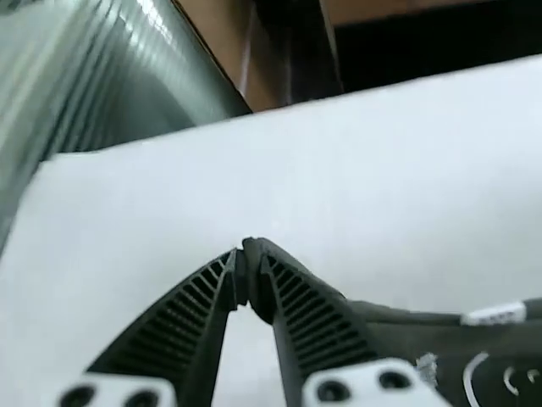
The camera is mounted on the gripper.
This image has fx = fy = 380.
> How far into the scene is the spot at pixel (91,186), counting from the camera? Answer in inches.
18.6 in
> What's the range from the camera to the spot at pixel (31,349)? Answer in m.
0.386 m
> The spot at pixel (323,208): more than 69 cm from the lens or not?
No
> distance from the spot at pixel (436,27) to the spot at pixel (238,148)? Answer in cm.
82.7 cm
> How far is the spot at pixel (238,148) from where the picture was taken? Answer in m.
0.418 m
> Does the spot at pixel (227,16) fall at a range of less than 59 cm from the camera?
No
